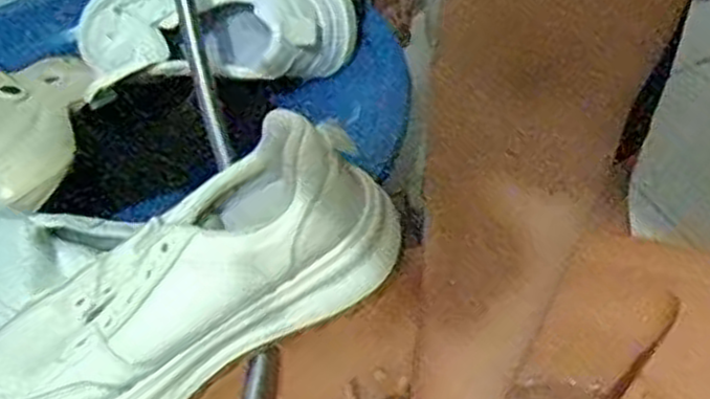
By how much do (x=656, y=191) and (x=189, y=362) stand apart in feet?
0.901

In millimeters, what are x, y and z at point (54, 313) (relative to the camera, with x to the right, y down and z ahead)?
(-162, 61, 465)

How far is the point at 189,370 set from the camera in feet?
1.443

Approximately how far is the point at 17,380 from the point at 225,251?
5.00 inches

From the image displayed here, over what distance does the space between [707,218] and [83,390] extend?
13.64 inches

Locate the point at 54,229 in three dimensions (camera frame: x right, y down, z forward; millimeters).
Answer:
(-191, 19, 544)

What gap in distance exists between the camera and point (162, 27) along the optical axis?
0.646 meters

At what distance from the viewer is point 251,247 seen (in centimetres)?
41.3

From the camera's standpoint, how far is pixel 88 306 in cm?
45.5

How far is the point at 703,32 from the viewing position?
433mm

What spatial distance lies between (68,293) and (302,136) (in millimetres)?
168

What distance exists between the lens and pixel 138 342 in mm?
418

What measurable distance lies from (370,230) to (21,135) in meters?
0.327

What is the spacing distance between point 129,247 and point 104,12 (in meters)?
0.308

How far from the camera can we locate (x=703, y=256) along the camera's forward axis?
0.455 meters

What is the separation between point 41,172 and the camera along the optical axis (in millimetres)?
634

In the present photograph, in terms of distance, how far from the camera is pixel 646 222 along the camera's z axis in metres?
0.462

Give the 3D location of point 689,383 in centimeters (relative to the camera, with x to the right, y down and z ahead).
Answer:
(18.6, 10.2, 44.4)
